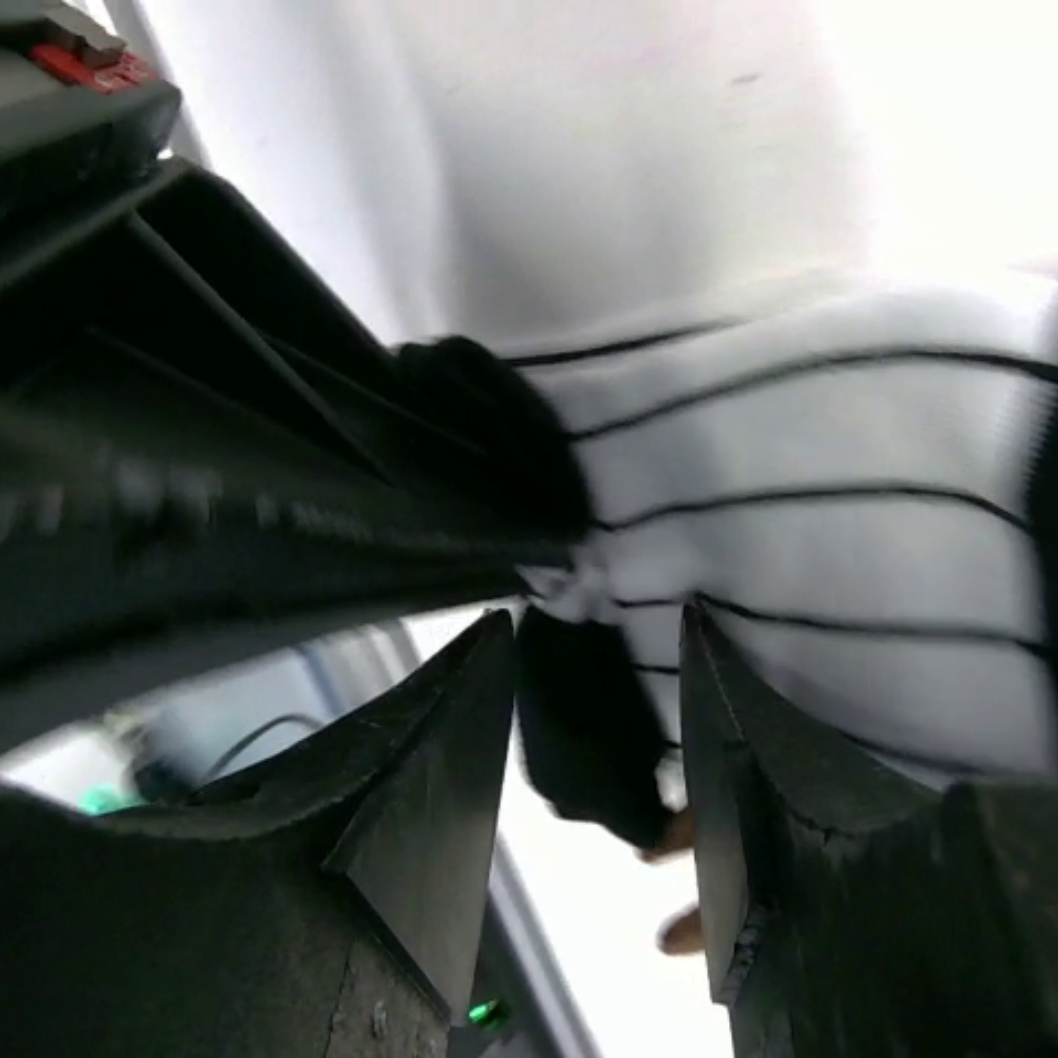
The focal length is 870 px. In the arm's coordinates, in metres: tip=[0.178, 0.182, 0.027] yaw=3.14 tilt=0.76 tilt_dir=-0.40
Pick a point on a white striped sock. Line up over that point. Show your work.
White striped sock: at (825, 552)
Where the gripper would land: (633, 602)
Error right in the picture ≈ 0.032 m
Error up in the picture ≈ 0.024 m
Picture right, in the arm's axes = (cos(yaw), sin(yaw)) = (cos(3.14), sin(3.14)) = (-1.000, 0.002)
Picture up, in the arm's axes = (-sin(yaw), cos(yaw)) = (-0.002, -1.000)
Move = error right × picture right + error up × picture up = 0.032 × (-1.000, 0.002) + 0.024 × (-0.002, -1.000) = (-0.032, -0.024) m
Goal = tip + move = (0.178, 0.182) + (-0.032, -0.024) = (0.146, 0.158) m
Distance to move = √((-0.032)² + (-0.024)²) = 0.040 m
Lined up before moving (within 0.02 m)? 0.040 ≥ 0.02, so no
